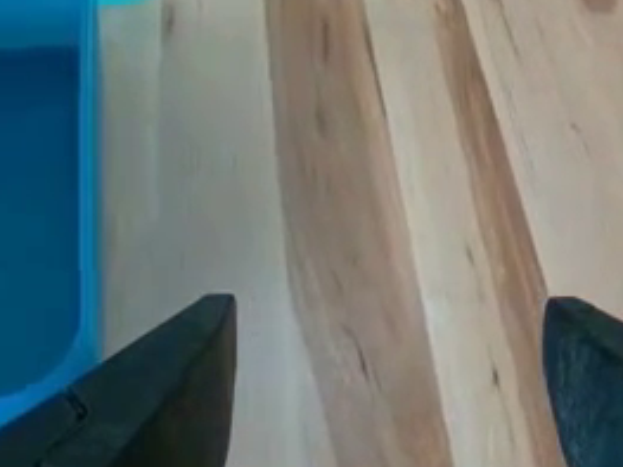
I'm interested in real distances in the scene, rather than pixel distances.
What's the as-the-crow-flies distance from the point at (294, 380) to the point at (427, 181)? Tell me briefly. Around 9.3 cm, point to point.
camera to the point at (294, 380) longer than camera to the point at (159, 86)? True or false? False.
What is the true 3D distance from the point at (159, 86) to the point at (311, 143)? Tell me briefly. About 6.6 cm, straight-line.
Is the gap between the camera and the point at (311, 143) smaller than 57 cm? True or false? True.
